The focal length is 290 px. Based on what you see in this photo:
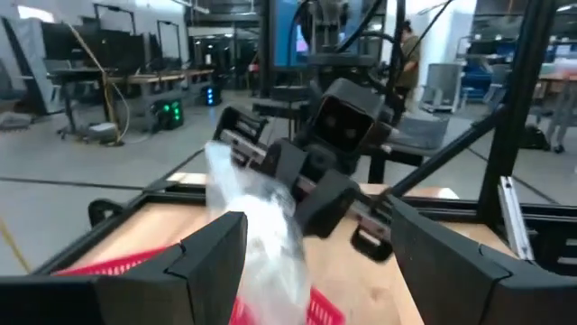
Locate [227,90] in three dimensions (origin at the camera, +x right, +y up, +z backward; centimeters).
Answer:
(-111.3, 132.3, -514.0)

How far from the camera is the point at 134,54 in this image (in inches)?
169.56

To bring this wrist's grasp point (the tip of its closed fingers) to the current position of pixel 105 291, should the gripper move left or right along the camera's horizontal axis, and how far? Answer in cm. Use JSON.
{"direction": "left", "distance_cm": 3.4}

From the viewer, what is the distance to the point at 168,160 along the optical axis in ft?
10.902

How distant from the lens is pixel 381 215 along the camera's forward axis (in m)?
0.254

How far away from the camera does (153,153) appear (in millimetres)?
3506

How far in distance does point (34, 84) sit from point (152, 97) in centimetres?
158.2

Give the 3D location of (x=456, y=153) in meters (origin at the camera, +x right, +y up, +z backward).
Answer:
(0.321, 0.023, -0.562)

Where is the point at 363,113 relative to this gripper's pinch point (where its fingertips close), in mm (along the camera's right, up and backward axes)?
(48, 61, -122)

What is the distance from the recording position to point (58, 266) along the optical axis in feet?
1.418

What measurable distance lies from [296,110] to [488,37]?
4.804m

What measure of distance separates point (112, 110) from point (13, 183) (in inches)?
65.02

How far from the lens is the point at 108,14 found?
162.81 inches

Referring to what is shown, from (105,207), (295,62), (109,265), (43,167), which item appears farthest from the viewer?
(43,167)

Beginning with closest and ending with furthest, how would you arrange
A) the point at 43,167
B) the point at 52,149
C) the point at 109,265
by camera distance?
the point at 109,265
the point at 43,167
the point at 52,149

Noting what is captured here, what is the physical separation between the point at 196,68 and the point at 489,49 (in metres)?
4.680

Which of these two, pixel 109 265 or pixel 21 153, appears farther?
pixel 21 153

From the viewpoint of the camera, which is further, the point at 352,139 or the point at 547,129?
the point at 547,129

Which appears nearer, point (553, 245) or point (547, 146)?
point (553, 245)

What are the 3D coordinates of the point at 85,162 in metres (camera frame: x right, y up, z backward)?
(-2.279, 0.043, -3.208)

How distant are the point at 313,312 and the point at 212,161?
21.5 centimetres

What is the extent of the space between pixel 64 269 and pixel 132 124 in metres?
4.466

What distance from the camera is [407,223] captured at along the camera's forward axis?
0.301 ft

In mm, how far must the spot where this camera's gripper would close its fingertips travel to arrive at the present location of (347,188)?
124

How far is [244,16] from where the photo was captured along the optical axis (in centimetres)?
480.1

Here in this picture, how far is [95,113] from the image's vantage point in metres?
4.211

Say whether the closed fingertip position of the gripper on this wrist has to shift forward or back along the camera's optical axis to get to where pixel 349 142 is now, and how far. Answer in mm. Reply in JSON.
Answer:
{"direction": "forward", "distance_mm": 143}
